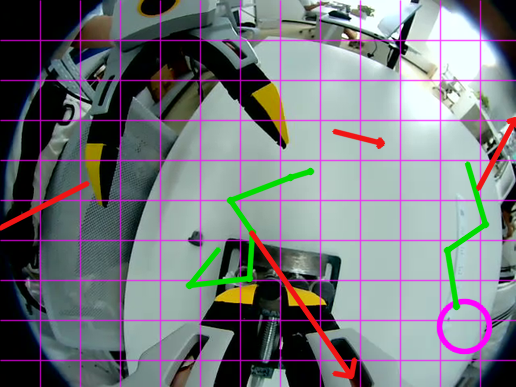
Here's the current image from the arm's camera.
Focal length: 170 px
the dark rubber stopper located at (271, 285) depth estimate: 11.6 centimeters
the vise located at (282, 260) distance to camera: 15.0 centimeters
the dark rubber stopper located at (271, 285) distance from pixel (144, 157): 26.8 centimeters
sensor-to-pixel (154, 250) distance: 19.7 centimeters
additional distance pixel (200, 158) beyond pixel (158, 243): 3.2 centimeters
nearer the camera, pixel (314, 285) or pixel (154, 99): pixel (314, 285)
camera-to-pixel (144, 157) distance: 22.1 centimeters
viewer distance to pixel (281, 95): 26.1 centimeters
